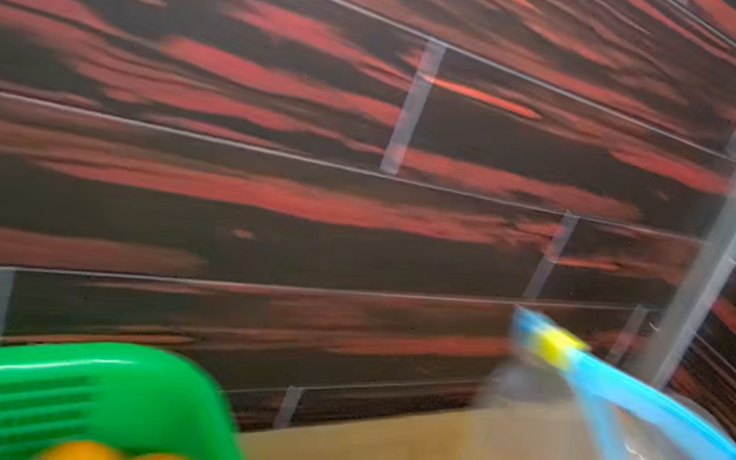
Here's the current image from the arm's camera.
What's the depth to point (x=120, y=260)? [inches] Number only.
17.5
Tell me the distance between point (x=115, y=308) and point (x=378, y=99). [inches] Number only.
9.0
Please report the distance between the lens and point (x=542, y=250). [inches] Number only.
23.5
Between point (x=120, y=260) and point (x=542, y=250), what's the distance? [inches] Number only.
14.9
